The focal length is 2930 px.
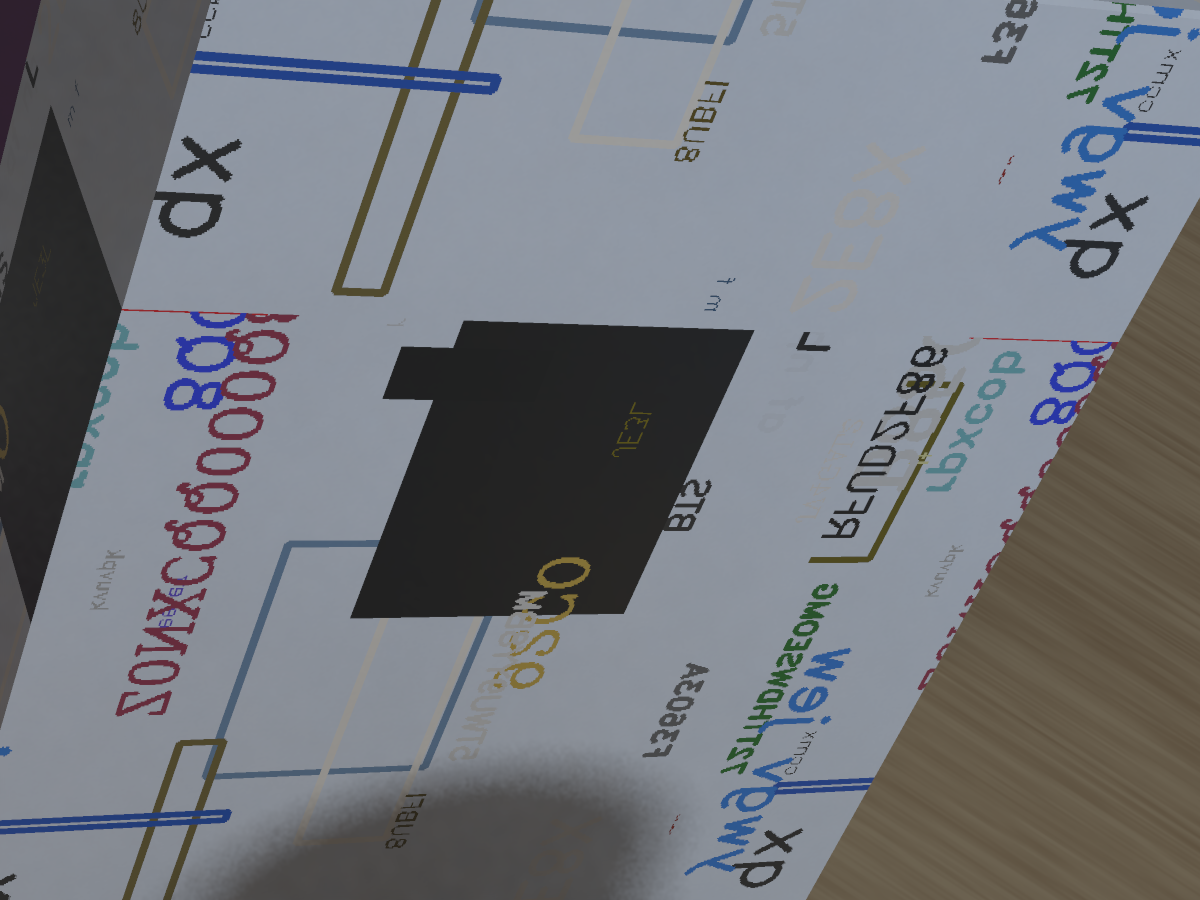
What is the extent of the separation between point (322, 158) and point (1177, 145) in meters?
0.12

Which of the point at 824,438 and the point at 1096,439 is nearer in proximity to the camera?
the point at 824,438

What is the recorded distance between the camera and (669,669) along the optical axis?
0.44m

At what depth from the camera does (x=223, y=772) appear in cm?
42.2

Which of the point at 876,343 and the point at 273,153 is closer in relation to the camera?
the point at 273,153

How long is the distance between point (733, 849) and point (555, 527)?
94 mm

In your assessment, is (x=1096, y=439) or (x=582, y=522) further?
(x=1096, y=439)

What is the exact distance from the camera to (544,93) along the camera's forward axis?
0.35 m

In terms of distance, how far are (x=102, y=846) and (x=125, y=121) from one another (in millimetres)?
121

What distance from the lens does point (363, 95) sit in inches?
13.55

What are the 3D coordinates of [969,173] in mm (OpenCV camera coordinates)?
(49, -37, 388)

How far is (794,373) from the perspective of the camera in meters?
0.40

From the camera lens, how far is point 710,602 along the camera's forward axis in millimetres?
433

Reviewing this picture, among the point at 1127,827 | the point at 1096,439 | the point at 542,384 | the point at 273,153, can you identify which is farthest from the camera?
the point at 1096,439

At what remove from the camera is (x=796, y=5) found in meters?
0.36

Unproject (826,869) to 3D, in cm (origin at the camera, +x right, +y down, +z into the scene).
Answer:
(4.3, 8.0, 56.0)

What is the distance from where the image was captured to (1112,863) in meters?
0.59

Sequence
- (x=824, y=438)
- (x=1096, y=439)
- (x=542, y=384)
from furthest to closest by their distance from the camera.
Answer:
1. (x=1096, y=439)
2. (x=824, y=438)
3. (x=542, y=384)

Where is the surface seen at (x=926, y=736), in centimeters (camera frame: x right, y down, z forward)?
(6.7, 5.9, 59.9)

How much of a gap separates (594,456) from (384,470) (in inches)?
1.20

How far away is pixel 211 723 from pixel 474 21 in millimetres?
121

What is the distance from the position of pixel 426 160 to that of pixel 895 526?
0.372 ft

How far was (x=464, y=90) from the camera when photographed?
0.35 meters
